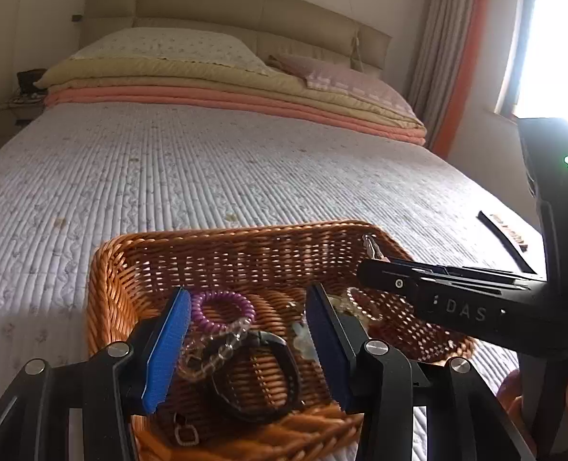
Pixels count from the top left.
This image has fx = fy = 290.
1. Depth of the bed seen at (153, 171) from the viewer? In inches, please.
17.5 in or so.
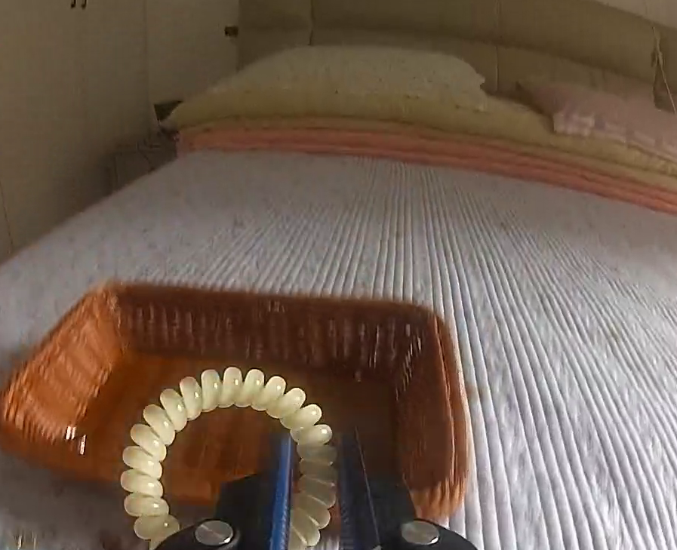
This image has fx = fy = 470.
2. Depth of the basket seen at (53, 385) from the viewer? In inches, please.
11.0 in or so.
